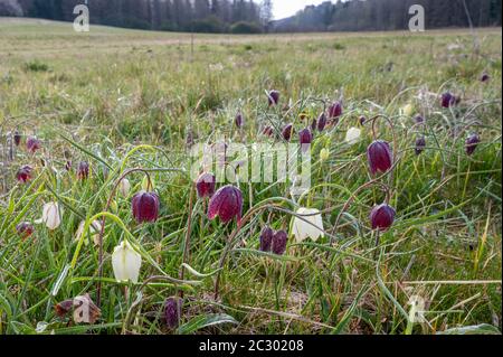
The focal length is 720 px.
i need the depth for the drooping flower bell located at (126, 263)
I need it in inches. Round it. Format: JSON
=> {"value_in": 27}
Of point (218, 284) and point (414, 178), which lies nearer to the camera? Format: JSON
=> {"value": "point (218, 284)"}
Range to point (189, 299) in inches? Round it. Format: JSON
=> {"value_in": 30}
Point (83, 268) is how far from the camera in inches? Round it. Format: JSON
=> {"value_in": 30}
The drooping flower bell located at (126, 263) from point (414, 178), distance in inches? Round it. Format: JSON
=> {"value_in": 19}
